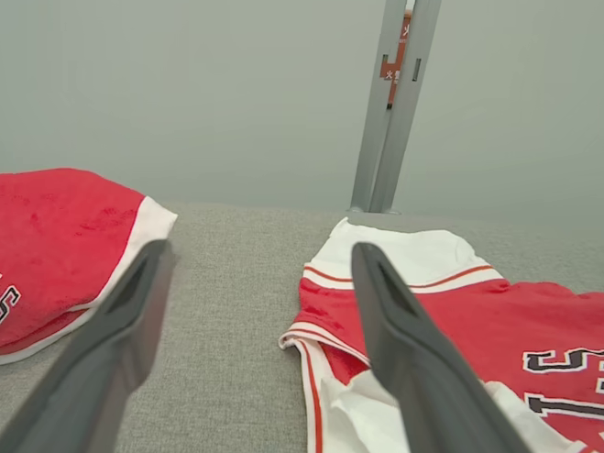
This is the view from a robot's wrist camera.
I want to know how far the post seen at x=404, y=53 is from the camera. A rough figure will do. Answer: The camera is 72 centimeters from the post seen at x=404, y=53.
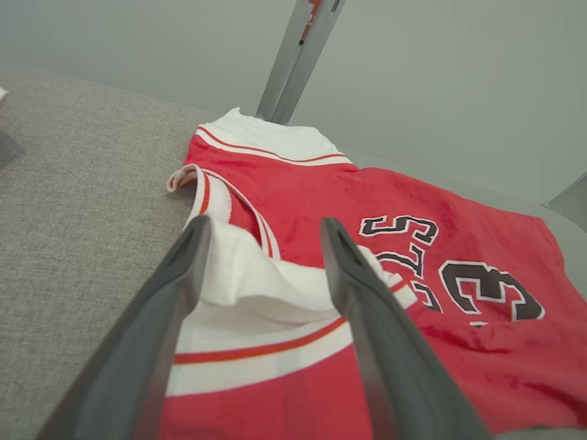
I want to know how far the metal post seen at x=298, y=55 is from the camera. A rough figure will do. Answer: The camera is 55 centimeters from the metal post seen at x=298, y=55.
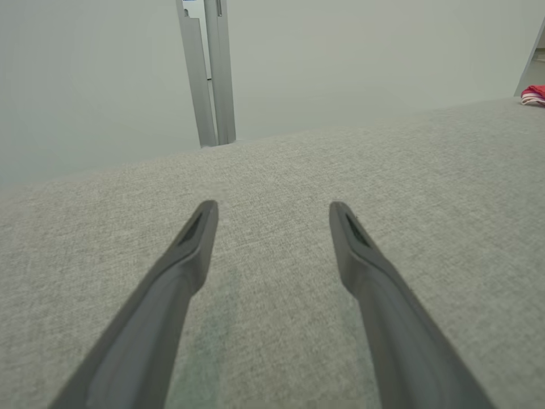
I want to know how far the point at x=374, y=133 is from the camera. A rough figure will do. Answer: The camera is 27 centimeters from the point at x=374, y=133.
